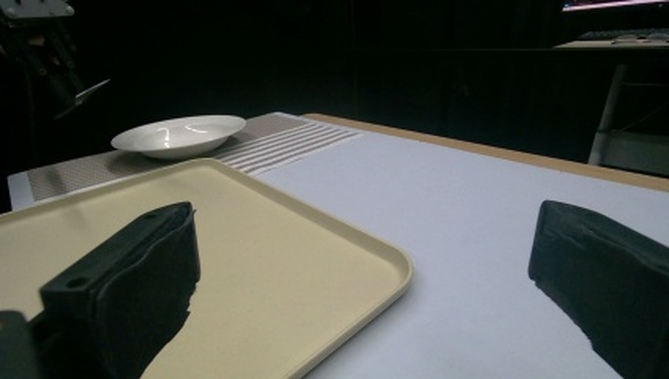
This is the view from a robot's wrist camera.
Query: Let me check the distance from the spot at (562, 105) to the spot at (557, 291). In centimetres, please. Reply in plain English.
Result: The Euclidean distance from the spot at (562, 105) to the spot at (557, 291) measures 173.8 centimetres.
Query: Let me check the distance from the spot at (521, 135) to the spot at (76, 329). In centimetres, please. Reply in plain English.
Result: The Euclidean distance from the spot at (521, 135) to the spot at (76, 329) measures 179.5 centimetres.
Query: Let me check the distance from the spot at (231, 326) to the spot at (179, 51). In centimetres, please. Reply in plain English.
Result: The Euclidean distance from the spot at (231, 326) to the spot at (179, 51) measures 72.6 centimetres.
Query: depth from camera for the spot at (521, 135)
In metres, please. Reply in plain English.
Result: From the lens, the spot at (521, 135) is about 1.578 metres away.
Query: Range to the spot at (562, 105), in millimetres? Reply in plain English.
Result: Looking through the camera, the spot at (562, 105) is about 1488 millimetres away.
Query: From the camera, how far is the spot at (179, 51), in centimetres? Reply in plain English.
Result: The range from the camera to the spot at (179, 51) is 76.2 centimetres.
